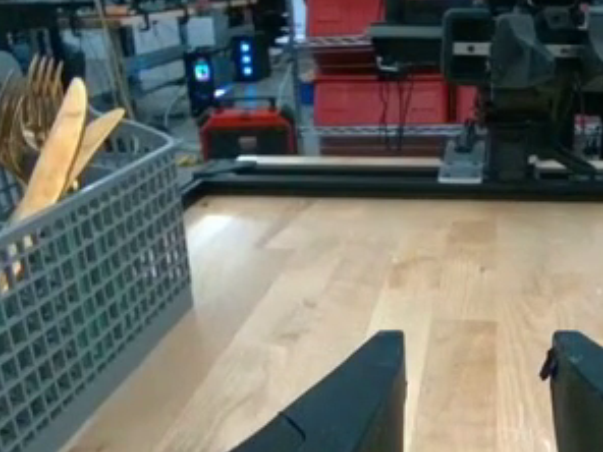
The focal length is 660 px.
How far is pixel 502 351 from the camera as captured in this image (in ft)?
1.439

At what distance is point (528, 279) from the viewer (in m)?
0.532

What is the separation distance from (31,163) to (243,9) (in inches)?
202.37

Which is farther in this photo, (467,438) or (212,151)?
(212,151)

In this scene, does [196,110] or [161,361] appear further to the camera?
[196,110]

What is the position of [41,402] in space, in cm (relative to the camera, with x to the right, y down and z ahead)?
(-13.6, 9.5, 38.0)

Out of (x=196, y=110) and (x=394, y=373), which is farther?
(x=196, y=110)

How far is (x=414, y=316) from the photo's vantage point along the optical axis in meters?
0.498

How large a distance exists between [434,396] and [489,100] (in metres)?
0.389

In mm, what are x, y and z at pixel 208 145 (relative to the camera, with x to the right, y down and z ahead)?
(-446, -402, 3476)

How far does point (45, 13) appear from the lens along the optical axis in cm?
391.0

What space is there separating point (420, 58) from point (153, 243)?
2.985ft

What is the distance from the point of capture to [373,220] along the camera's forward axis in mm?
695

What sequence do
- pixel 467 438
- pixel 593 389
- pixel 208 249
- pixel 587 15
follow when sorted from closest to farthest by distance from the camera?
pixel 593 389
pixel 467 438
pixel 587 15
pixel 208 249

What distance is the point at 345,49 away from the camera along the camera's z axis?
2.469 meters

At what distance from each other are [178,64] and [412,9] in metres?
3.927

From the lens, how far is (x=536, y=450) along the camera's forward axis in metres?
0.344

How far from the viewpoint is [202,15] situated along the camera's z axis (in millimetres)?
5025

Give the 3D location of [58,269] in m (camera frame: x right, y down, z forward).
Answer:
(-0.127, 0.024, 0.380)

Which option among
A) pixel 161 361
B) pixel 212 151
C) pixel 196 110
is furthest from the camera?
pixel 196 110

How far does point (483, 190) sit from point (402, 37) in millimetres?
606

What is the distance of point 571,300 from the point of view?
1.623 ft

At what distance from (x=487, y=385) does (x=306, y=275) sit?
0.219m
